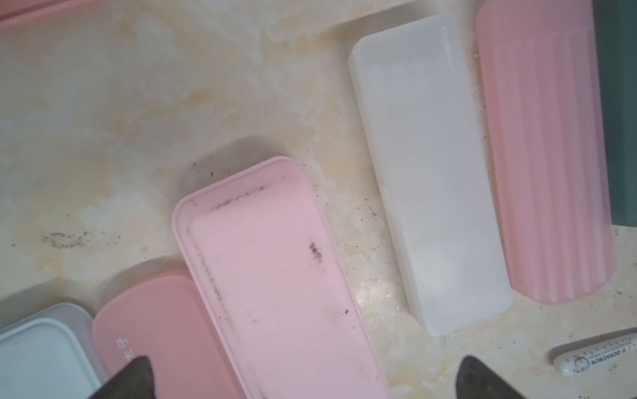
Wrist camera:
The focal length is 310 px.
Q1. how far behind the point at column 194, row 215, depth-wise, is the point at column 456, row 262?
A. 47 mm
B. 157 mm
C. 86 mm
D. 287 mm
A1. A

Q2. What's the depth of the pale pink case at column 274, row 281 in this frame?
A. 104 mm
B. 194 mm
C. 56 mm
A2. B

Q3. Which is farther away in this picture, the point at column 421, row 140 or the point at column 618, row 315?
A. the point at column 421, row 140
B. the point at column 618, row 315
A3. B

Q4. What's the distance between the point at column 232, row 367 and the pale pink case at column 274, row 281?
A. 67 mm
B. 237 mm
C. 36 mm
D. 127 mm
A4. A

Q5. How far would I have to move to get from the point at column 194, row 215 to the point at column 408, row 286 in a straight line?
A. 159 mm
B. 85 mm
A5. A

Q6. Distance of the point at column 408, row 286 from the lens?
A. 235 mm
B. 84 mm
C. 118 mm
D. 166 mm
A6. A

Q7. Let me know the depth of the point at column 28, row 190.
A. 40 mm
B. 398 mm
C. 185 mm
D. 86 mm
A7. C

